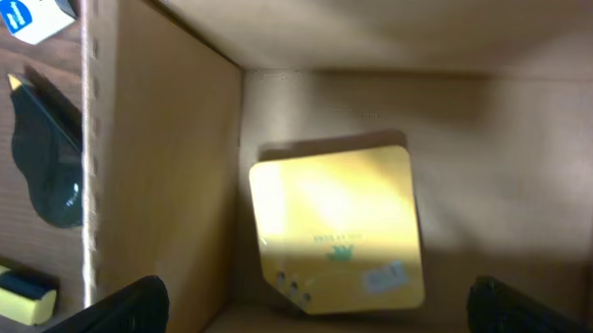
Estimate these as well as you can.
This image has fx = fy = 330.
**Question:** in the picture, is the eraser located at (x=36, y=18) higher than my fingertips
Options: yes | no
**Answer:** yes

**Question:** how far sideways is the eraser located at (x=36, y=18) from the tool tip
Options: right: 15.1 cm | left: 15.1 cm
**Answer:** left: 15.1 cm

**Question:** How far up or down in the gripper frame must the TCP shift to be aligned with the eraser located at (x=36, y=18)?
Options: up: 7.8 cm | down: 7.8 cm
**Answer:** up: 7.8 cm

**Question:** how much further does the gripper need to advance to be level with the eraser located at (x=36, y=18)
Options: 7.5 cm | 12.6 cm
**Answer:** 12.6 cm

